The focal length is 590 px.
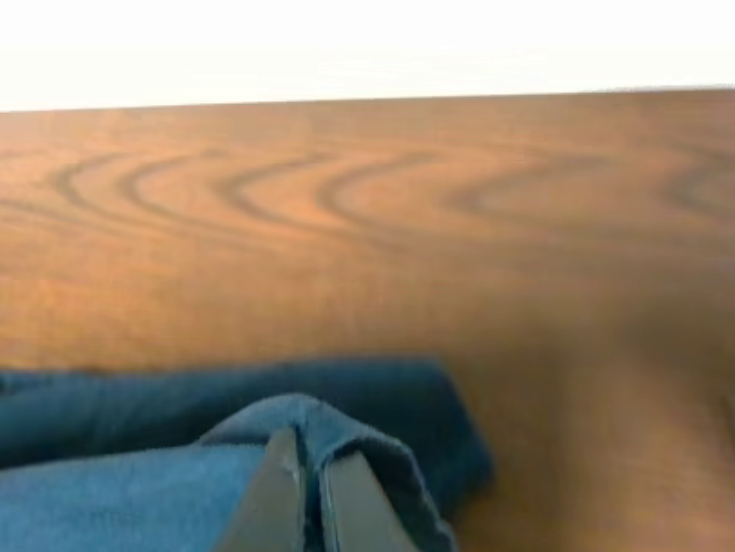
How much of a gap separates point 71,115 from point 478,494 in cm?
54.8

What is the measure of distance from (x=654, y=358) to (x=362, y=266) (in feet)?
0.61

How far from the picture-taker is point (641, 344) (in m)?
0.35

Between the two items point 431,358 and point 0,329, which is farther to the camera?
point 0,329

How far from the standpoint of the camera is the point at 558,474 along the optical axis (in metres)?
0.33

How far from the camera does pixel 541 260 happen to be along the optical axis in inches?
15.30

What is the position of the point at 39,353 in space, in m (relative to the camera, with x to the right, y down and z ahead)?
(-0.266, 0.063, 0.454)

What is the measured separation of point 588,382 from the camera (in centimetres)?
34.6

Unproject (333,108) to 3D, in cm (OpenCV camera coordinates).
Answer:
(-3.0, -14.4, 50.1)

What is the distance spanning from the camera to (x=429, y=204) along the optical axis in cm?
43.0

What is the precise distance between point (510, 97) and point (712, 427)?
0.862ft

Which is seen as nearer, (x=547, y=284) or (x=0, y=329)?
(x=547, y=284)

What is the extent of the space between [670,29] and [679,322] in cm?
18.2

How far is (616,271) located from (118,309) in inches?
14.16

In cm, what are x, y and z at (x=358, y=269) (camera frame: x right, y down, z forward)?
(-0.7, -0.5, 41.9)

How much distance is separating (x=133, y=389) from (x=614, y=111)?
394 millimetres

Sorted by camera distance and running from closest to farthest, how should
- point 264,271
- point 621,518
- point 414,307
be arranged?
point 621,518, point 414,307, point 264,271

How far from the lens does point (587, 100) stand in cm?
43.8

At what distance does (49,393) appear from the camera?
42.3cm

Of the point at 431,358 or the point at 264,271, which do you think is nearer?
the point at 431,358

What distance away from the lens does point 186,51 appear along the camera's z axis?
1.606ft

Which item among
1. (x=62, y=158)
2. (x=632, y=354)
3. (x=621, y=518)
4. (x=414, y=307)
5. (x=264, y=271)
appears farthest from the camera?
(x=62, y=158)

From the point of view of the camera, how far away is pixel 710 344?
13.42 inches
